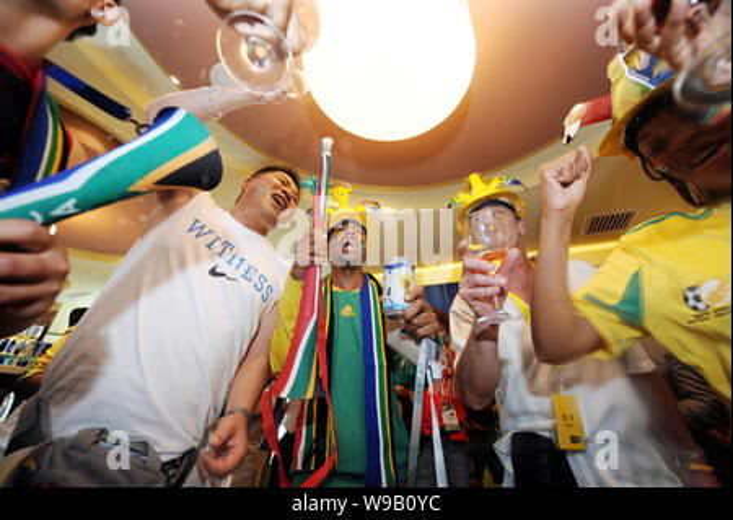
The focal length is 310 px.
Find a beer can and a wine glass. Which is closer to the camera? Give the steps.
Beer can: pixel (398, 284), depth ≈ 61.1 cm
Wine glass: pixel (492, 246), depth ≈ 49.8 cm
Comparison: 49.8 < 61.1
Closer: wine glass
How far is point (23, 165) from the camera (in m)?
0.41
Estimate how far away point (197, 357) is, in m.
0.54
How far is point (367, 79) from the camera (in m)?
0.58
